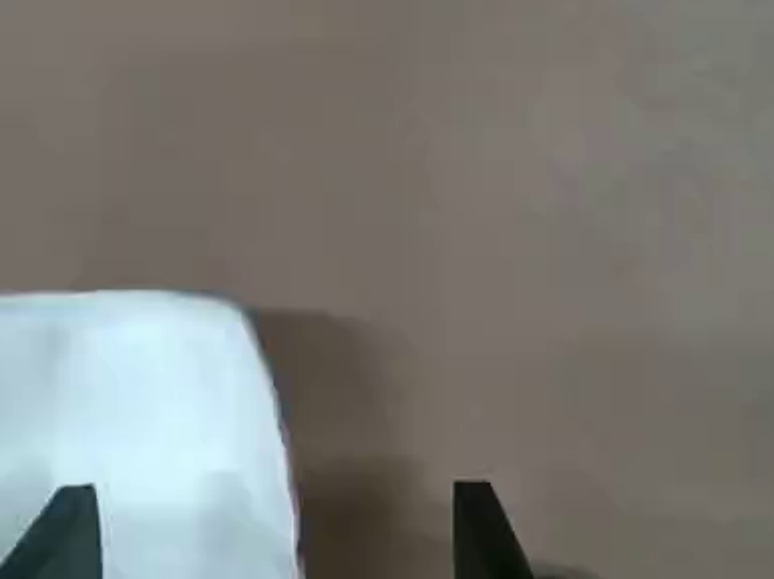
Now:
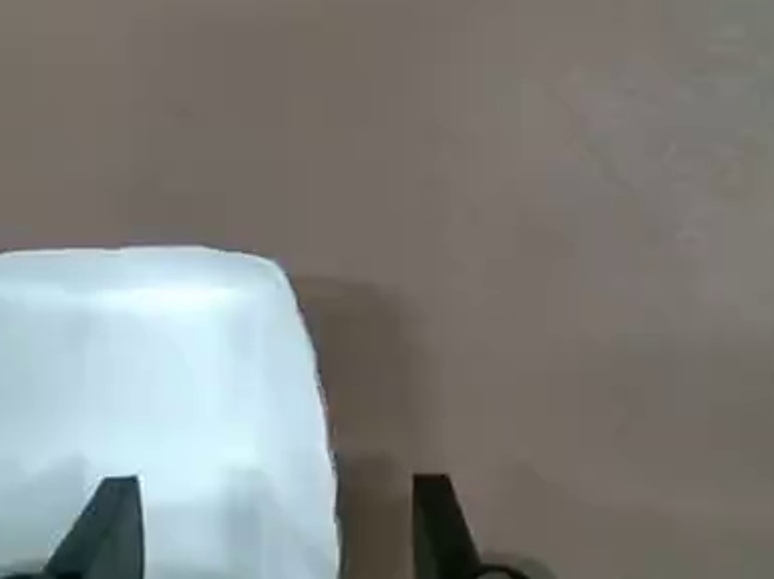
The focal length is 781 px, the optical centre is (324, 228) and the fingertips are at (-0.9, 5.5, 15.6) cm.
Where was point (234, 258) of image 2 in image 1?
[196, 301]
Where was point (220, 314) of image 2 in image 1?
[182, 348]
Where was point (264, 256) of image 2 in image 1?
[227, 297]
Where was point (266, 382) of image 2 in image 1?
[227, 406]
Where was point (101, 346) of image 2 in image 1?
[65, 372]
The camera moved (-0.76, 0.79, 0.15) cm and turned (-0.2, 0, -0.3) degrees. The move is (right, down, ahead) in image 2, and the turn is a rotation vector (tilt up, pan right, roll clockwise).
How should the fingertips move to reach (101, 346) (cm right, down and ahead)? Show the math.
Same point in image 1: (65, 372)
Lens distortion: small
Corrected for the turn = (65, 372) rotated by (0.2, 0, 0.3) degrees = (64, 368)
Parallax in x = 64 - 101 = -37 px
Pixels from centre = 64 - 324 = -260 px
Depth = (focal length * move right - pixels from centre * move ahead) / parallax = (781 * (-0.76) - (-260) * 0.15) / (-37) = (-593.56 - (-39)) / (-37) = -554.56 / (-37) = 15.0 cm
Right of the camera = (x - centre x) * depth / focal length = (101 - 324) * 15.0 / 781 = -4.3 cm
Down from the camera = (y - centre y) * depth / focal length = (346 - 228) * 15.0 / 781 = 2.3 cm
From the fingertips = (right, down, depth) - fingertips = (-4.3, 2.3, 15.0) - (-0.9, 5.5, 15.6) = (-3.4, -3.2, -0.6) cm
Between the fingers? no
